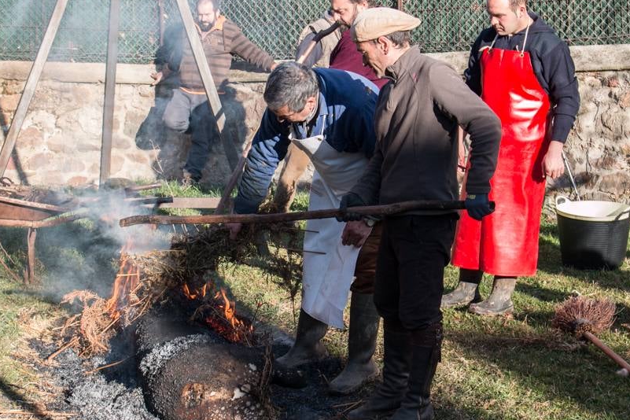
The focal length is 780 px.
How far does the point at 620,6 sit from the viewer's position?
27.7ft

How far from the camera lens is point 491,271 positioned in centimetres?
580

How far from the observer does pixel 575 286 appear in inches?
251

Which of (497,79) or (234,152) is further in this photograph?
(234,152)

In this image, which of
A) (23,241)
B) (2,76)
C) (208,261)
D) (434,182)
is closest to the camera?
(434,182)

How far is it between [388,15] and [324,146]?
3.01ft

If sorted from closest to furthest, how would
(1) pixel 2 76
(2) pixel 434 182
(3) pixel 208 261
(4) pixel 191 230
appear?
(2) pixel 434 182 → (3) pixel 208 261 → (4) pixel 191 230 → (1) pixel 2 76

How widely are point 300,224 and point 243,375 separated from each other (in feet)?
11.1

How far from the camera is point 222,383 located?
13.3 feet

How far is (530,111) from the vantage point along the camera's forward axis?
220 inches

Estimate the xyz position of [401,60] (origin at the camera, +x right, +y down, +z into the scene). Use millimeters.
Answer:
(431, -748, 3918)

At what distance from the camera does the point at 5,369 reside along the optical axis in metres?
4.85

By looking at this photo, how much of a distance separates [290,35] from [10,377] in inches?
240

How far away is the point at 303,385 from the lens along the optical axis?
4721mm

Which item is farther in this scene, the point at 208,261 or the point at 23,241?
the point at 23,241

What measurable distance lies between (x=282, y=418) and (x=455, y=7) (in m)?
6.15

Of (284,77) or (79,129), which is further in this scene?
(79,129)

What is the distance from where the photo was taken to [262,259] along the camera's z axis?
23.0 ft

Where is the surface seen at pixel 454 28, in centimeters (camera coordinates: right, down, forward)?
(160, -209, 907)

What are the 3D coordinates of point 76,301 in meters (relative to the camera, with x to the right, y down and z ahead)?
(-1.84, 0.71, 6.00)

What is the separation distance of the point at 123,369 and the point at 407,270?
190 centimetres

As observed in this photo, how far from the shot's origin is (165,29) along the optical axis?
32.7 feet

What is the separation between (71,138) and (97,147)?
34 centimetres
